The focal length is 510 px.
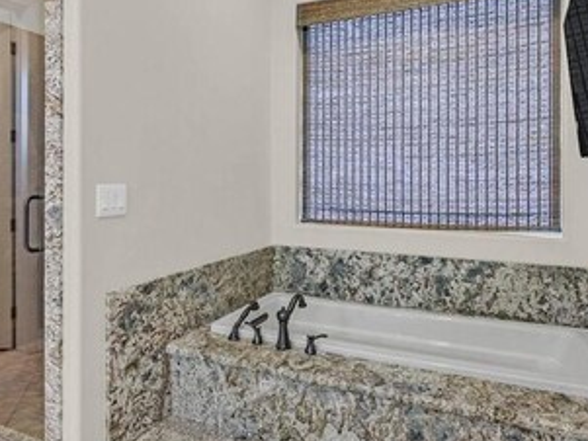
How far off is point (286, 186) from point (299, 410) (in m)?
1.49

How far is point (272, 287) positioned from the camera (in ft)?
10.3

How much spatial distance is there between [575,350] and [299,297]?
117cm

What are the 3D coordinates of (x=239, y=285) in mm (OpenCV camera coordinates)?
(-310, 335, 2726)

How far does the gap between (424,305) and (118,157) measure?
1.81 meters

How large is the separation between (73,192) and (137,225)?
34 cm

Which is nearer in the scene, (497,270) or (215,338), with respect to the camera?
(215,338)

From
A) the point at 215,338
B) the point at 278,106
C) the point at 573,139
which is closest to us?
the point at 215,338

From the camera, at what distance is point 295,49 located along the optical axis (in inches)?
120

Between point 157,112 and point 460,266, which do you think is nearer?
point 157,112

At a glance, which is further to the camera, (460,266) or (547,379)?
(460,266)

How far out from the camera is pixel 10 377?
2689mm

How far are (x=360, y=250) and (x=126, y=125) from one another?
1.61 metres

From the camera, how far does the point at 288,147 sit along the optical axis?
3.14m

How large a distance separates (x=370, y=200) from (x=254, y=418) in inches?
56.8

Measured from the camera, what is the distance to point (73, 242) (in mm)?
1666

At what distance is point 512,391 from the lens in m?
1.89

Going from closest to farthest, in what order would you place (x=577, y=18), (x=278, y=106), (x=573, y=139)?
(x=577, y=18), (x=573, y=139), (x=278, y=106)

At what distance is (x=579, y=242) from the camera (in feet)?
8.74

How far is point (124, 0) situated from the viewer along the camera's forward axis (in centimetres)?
180

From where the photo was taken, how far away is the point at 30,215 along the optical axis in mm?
2999

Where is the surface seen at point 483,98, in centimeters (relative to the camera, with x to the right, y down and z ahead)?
(95, -65, 277)

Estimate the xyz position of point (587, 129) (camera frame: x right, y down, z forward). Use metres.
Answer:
(1.04, -0.34, 2.02)
